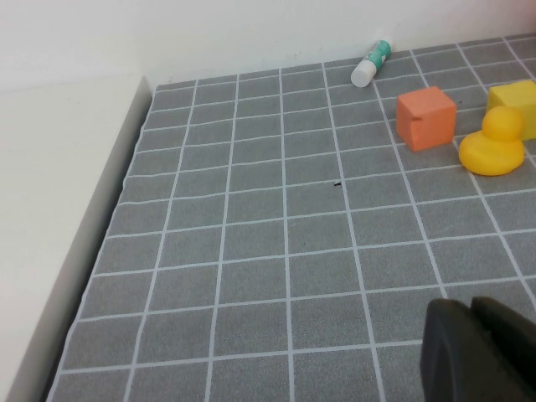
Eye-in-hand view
Set the gripper width for the orange cube: how wide is it? Answer: 0.057 metres
I want to know how far the yellow duck is from the camera. Answer: 0.406 metres
What's the 3D distance the orange cube located at [425, 110] to the yellow duck located at [492, 151]? Answer: 0.065 metres
